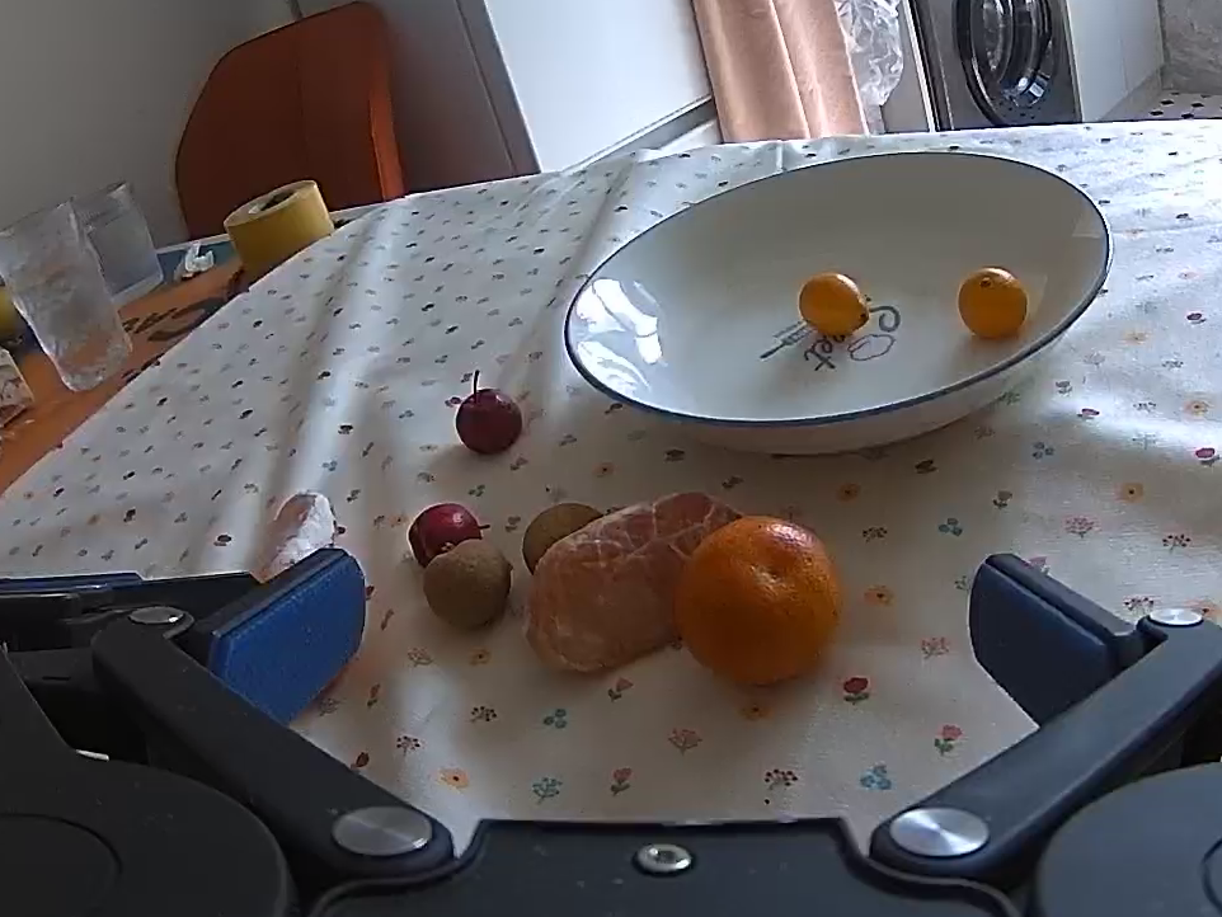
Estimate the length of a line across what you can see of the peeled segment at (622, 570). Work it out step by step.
Real span ~ 5.6 cm
Opposite edges: (569, 672), (661, 498)
Apparent span = sqrt((661 - 569)**2 + (672 - 498)**2) = 197 px
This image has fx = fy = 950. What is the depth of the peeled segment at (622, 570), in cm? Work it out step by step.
Depth = focal length * real span / apparent span = 950 * 5.6 / 197 = 27.0 cm
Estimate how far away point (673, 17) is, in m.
1.29
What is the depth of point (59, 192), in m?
1.23
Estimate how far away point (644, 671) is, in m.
0.24
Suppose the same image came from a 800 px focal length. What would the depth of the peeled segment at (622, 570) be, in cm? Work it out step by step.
Depth = focal length * real span / apparent span = 800 * 5.6 / 197 = 22.7 cm
